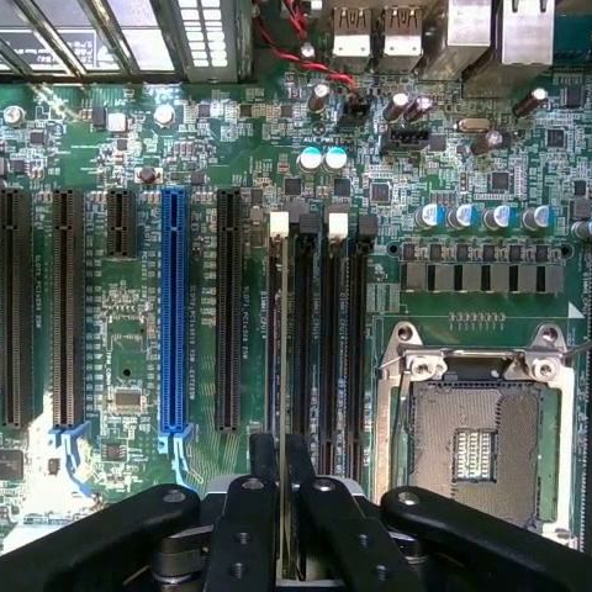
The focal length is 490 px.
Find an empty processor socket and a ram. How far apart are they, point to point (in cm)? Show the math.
Empty processor socket: pixel (475, 432), depth ≈ 18.7 cm
Ram: pixel (279, 371), depth ≈ 18.8 cm
Difference in the image plane ≈ 8.0 cm
Depth difference = 18.8 - 18.7 = 0.1 cm
Distance = sqrt(difference in the image plane^2 + depth difference^2) = sqrt(8.0^2 + 0.1^2) = 8.0 cm
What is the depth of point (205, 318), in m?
0.189
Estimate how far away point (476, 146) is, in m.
0.182
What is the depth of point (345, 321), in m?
0.187
